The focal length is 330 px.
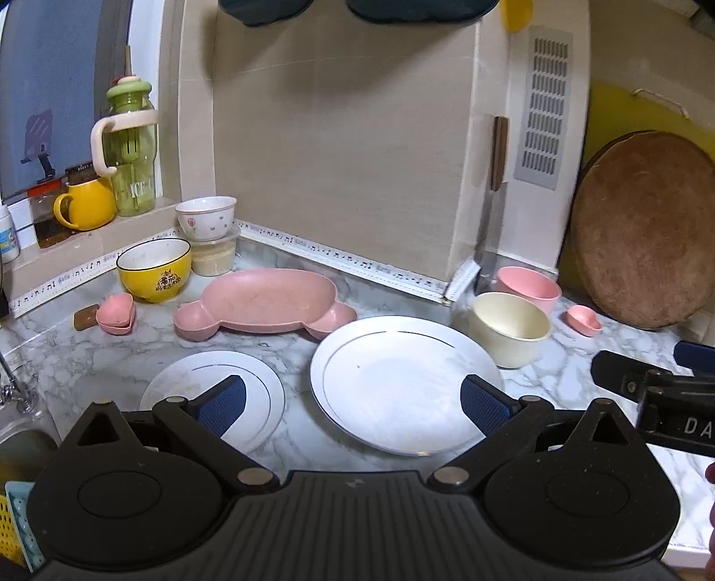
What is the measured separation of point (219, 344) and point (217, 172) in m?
0.37

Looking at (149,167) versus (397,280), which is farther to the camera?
(149,167)

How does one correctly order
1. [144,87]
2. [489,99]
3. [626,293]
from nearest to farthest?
[489,99]
[144,87]
[626,293]

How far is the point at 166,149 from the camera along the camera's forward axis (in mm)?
540

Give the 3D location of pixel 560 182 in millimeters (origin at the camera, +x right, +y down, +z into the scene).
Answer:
(363, -202, 482)

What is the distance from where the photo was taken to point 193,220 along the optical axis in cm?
49.3

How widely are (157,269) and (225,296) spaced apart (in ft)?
0.38

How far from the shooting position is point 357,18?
325 millimetres

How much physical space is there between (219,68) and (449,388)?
25.72 inches

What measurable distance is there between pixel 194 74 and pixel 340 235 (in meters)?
0.42

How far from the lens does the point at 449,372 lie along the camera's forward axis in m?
0.38

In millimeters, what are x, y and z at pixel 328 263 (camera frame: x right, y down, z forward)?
(-39, -53, 506)

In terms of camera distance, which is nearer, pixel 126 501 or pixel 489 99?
pixel 126 501

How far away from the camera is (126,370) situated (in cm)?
34.3

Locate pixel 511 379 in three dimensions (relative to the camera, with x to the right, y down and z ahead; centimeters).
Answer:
(19.8, 10.3, 37.8)

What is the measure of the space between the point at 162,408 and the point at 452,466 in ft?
0.26

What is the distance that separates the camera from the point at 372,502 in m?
0.05

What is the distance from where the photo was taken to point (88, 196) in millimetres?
401

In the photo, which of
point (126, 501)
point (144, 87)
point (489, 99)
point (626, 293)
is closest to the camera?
point (126, 501)

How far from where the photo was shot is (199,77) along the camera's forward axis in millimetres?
476

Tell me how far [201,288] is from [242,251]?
0.388 ft

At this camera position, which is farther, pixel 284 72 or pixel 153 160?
pixel 153 160

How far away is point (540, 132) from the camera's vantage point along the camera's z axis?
46.4 cm
